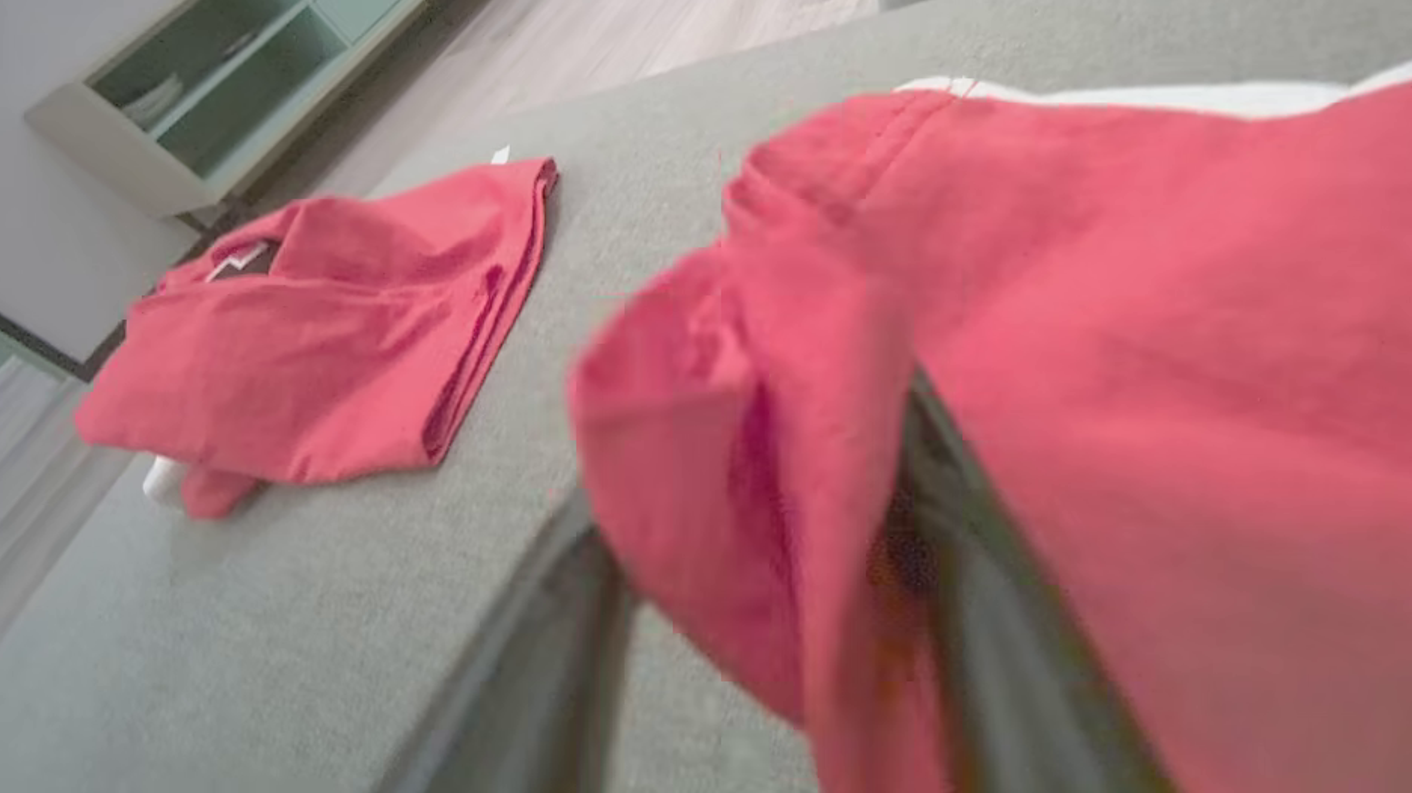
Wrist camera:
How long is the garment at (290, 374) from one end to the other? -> Around 7.6 in
